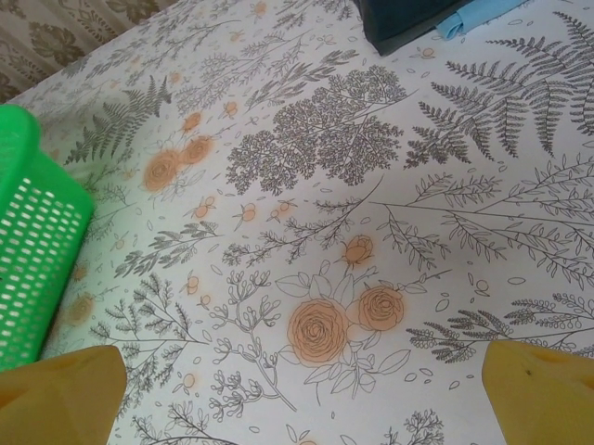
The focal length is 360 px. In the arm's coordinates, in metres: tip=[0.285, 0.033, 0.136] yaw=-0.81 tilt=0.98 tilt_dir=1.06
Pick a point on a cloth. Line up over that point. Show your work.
Cloth: pixel (446, 28)
Going straight down, the gripper lands at: (396, 383)
Offset right in the picture ≈ 0.071 m
Offset up in the picture ≈ 0.232 m
Picture right, in the arm's axes = (cos(yaw), sin(yaw)) = (cos(-0.81), sin(-0.81)) = (0.689, -0.724)
Picture up, in the arm's axes = (-sin(yaw), cos(yaw)) = (0.724, 0.689)
Move = offset right * picture right + offset up * picture up = 0.071 * (0.689, -0.724) + 0.232 * (0.724, 0.689) = (0.217, 0.108) m
New position = tip + move = (0.285, 0.033) + (0.217, 0.108) = (0.502, 0.141) m
Distance to move = sqrt(0.217^2 + 0.108^2) = 0.242 m
Already lined up (within 0.02 m)? 0.242 >= 0.02, so no
